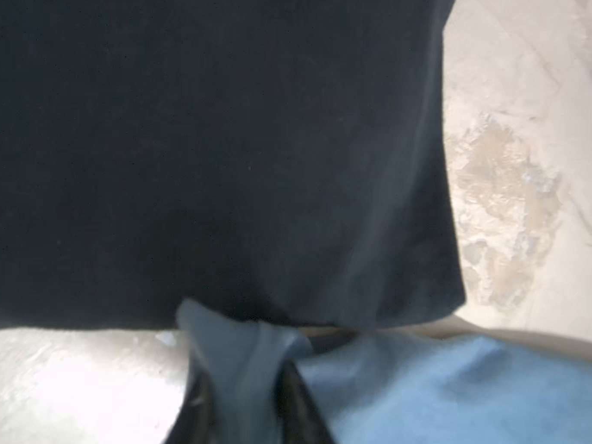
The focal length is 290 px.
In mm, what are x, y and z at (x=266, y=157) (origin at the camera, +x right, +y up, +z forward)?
(-11, 21, 98)

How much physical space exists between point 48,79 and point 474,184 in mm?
187

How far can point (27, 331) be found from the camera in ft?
0.306

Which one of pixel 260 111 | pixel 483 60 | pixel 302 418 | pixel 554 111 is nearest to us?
pixel 302 418

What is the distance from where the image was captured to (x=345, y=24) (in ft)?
0.336

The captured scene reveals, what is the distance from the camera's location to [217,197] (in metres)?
0.095

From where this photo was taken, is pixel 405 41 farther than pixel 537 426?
No

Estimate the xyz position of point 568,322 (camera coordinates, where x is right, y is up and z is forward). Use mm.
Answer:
(151, -52, 196)

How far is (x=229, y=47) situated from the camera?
8.8 centimetres

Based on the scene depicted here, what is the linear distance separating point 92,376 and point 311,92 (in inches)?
5.08

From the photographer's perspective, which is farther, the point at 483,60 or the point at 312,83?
the point at 483,60

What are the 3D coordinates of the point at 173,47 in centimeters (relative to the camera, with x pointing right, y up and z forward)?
(-3.8, 5.1, 8.2)

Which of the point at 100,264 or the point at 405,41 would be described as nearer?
the point at 100,264

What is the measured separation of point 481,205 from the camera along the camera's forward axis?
16.7 centimetres

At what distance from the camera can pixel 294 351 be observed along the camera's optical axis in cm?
12.0

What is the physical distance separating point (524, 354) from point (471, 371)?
0.113 feet

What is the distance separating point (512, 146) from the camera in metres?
0.172

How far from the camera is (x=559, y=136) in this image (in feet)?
0.603

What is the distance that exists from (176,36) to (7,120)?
0.054 meters

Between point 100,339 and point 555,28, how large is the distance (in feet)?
0.873

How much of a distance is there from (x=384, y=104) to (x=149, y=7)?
0.278ft

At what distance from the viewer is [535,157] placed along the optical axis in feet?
0.586

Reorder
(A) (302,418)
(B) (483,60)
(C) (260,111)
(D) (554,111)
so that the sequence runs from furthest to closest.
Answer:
(D) (554,111), (B) (483,60), (C) (260,111), (A) (302,418)
